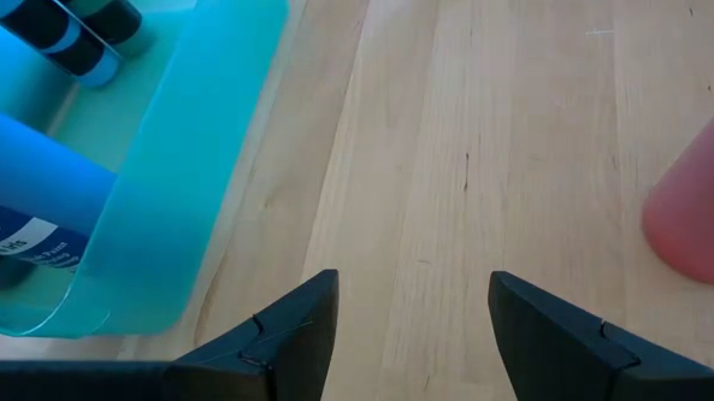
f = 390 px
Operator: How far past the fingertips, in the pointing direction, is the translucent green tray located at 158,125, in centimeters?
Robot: About 7.4 centimeters, forward only.
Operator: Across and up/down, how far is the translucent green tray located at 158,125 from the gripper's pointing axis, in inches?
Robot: It's 4.1 inches left and 1.4 inches up.
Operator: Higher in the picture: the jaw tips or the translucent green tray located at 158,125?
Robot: In the picture, the translucent green tray located at 158,125 appears higher than the jaw tips.
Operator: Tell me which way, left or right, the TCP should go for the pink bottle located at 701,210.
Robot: Easy: right.
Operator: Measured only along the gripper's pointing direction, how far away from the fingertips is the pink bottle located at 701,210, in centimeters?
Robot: 2.1 centimeters ahead.
